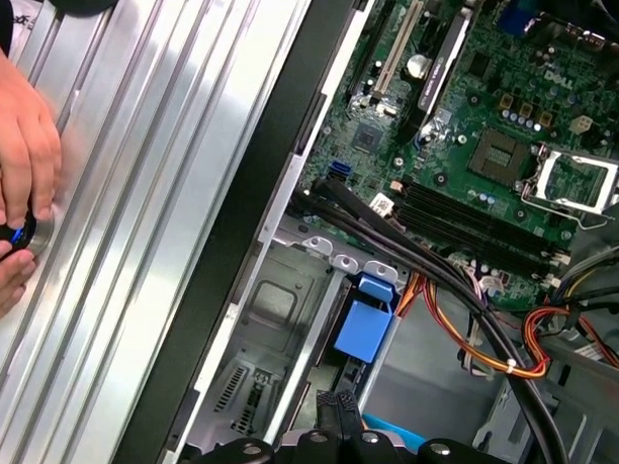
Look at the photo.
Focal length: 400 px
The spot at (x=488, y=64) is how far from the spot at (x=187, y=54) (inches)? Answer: 10.5
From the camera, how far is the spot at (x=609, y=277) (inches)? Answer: 13.5
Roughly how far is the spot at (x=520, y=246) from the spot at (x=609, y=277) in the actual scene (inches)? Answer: 3.5
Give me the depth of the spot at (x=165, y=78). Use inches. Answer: 14.3
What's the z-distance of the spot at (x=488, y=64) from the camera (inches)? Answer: 13.6
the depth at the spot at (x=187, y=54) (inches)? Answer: 14.3
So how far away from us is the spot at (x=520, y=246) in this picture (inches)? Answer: 13.2
